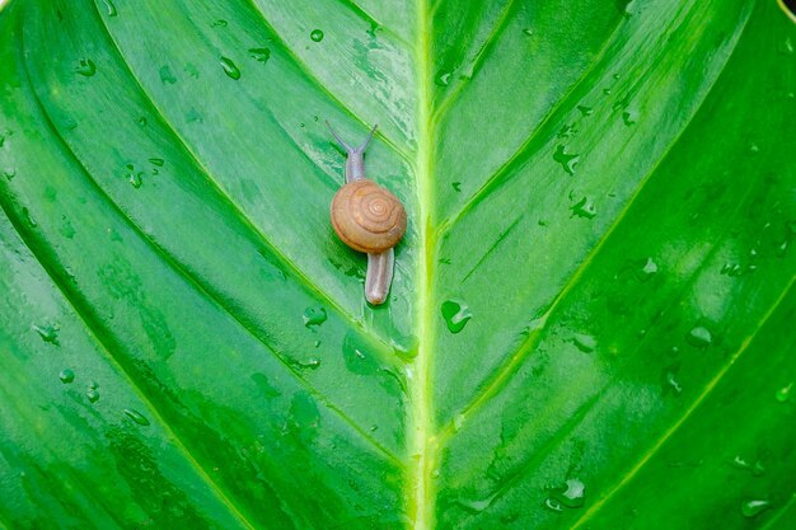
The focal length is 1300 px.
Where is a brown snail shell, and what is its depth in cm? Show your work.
Position in the image: (368, 216)
Edge pixels: (337, 192), (398, 240)
Size in the image = sqrt((398 - 337)**2 + (240 - 192)**2) = 78 px
Real size ~ 2.5 cm
Distance = focal length * real size / size in the image = 1300 * 2.5 / 78 = 41.7 cm
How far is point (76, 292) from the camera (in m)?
0.410
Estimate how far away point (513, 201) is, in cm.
42.1
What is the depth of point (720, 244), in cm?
39.7
